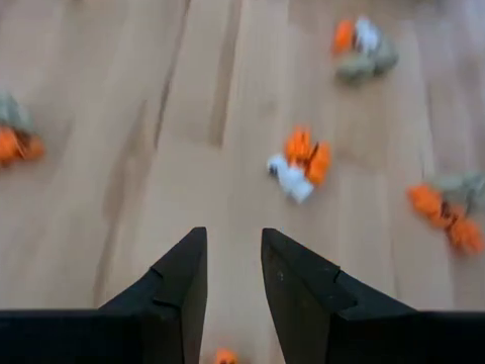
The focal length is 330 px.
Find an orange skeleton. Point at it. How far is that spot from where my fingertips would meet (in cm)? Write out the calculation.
Where the fingertips would meet: at (236, 242), depth ≈ 11.0 cm
Orange skeleton: at (447, 215), depth ≈ 23.7 cm
Ahead = object depth - fingertip depth = 23.7 - 11.0 = 12.7 cm
Right of the fingertips ≈ 16.6 cm
Down from the fingertips ≈ 0.4 cm
Straight-line distance = √(ahead² + right² + down²) = √(12.7² + 16.6² + 0.4²) = 20.9 cm
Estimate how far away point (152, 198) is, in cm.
20.2
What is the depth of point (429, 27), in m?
0.33
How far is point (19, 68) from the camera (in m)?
0.21
